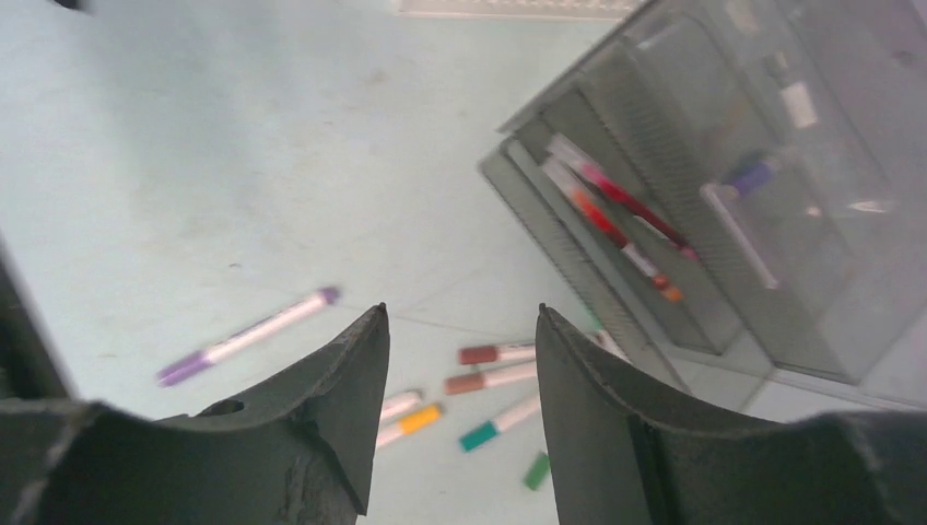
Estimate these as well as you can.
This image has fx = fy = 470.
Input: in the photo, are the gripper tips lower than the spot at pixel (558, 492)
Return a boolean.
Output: False.
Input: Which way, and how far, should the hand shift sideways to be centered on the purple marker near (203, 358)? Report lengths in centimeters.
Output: Maybe 17.7 centimeters to the left.
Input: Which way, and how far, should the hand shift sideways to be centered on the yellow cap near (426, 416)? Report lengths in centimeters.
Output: Maybe 2.9 centimeters to the left.
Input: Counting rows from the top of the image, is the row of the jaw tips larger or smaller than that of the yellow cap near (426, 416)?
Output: The row number is smaller for the jaw tips.
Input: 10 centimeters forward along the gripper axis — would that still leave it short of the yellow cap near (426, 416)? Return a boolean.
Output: false
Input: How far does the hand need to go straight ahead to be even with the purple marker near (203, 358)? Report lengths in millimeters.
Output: Something like 68 millimeters.
